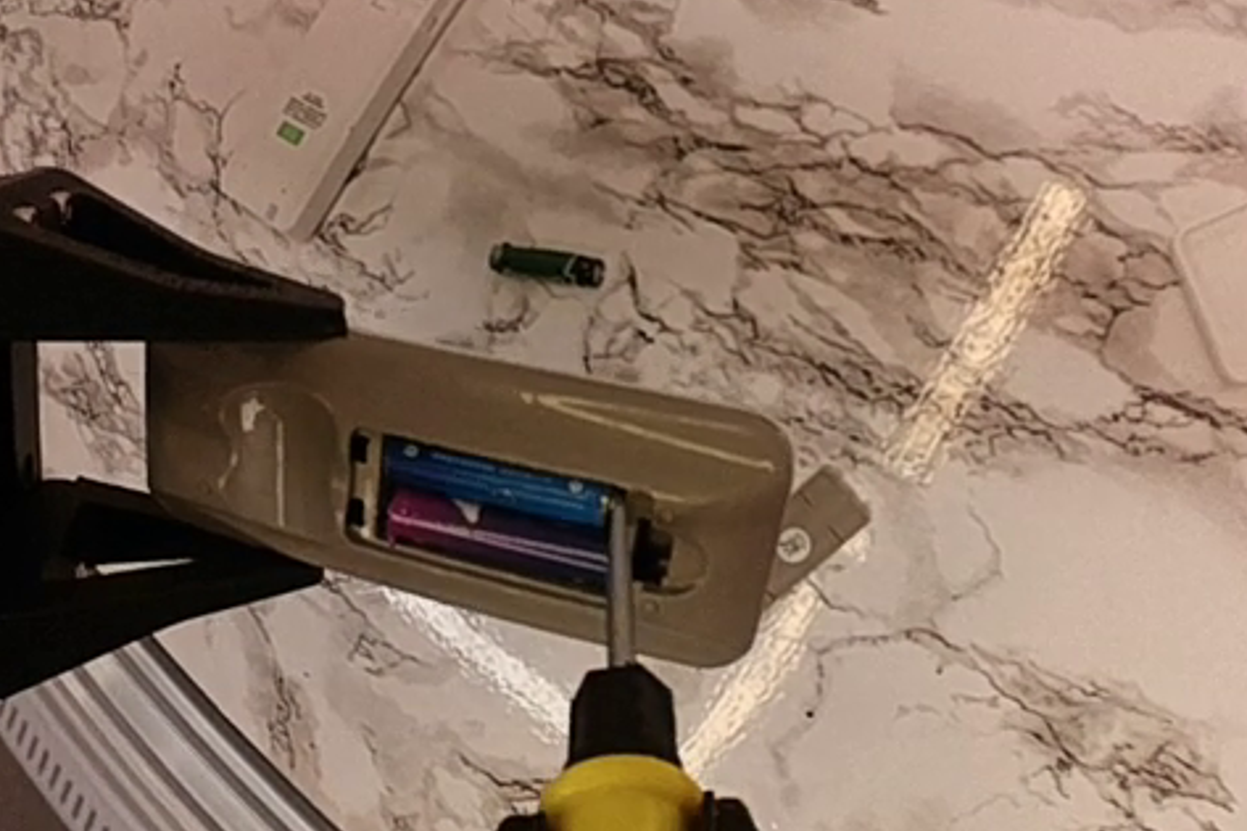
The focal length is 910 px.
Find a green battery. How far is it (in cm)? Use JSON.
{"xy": [536, 262], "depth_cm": 32.5}
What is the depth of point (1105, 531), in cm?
26.0
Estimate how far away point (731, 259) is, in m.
0.311
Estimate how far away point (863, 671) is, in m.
0.279
